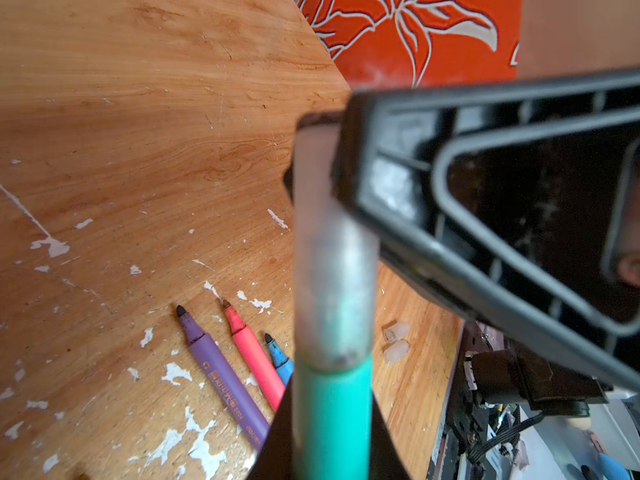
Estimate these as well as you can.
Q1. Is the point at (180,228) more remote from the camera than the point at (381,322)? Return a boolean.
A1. false

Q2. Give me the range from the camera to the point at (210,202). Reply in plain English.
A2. Around 25.1 cm.

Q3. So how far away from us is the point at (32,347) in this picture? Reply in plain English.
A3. Its depth is about 15.0 cm.

